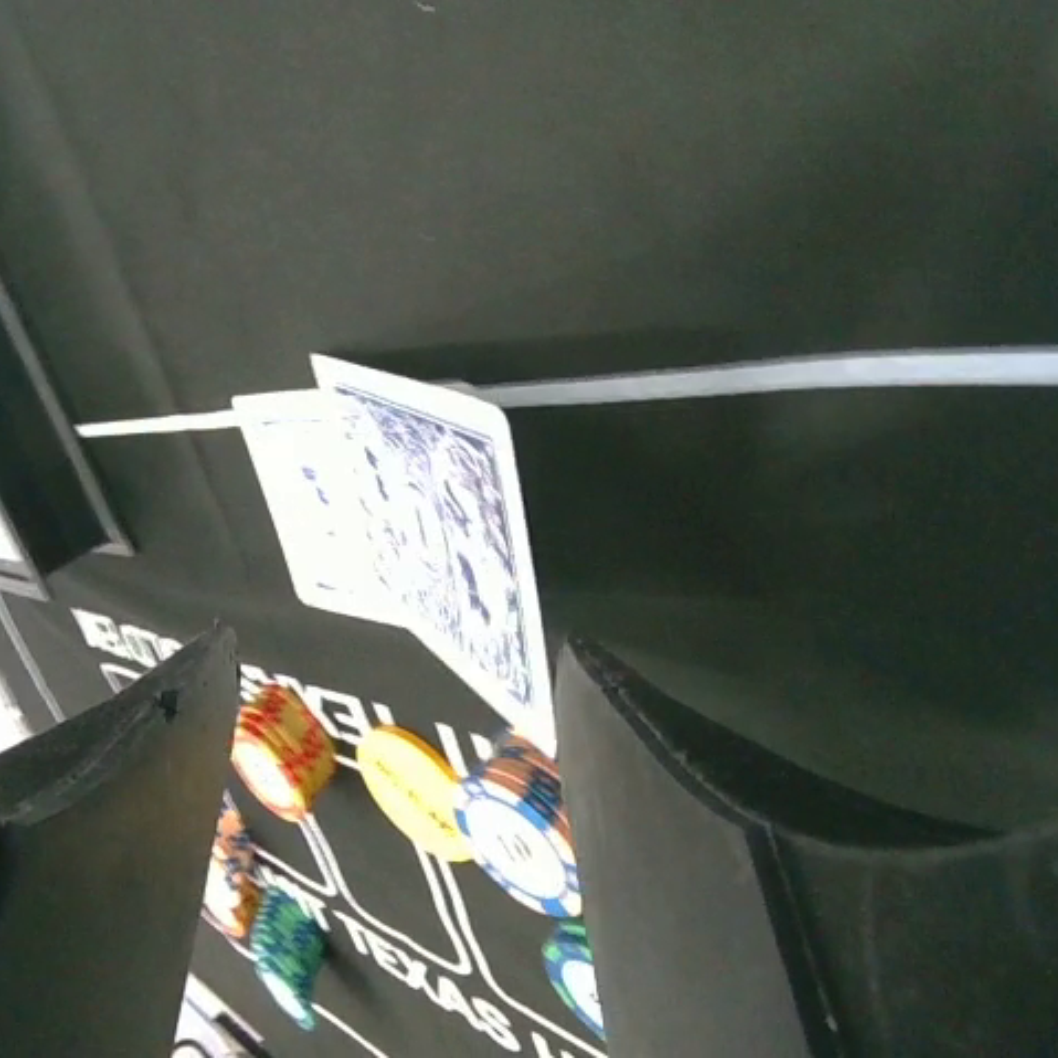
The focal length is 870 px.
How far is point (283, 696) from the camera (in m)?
0.30
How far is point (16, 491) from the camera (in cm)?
31.5
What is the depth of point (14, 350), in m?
0.31
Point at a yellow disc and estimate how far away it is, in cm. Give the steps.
Location: (411, 780)
Edges: (369, 732), (472, 856)
Span in pixels = sqrt((472 - 369)**2 + (856 - 732)**2) = 161 px
True span ~ 4.8 cm
Depth = focal length * true span / span in pixels = 870 * 4.8 / 161 = 25.9 cm
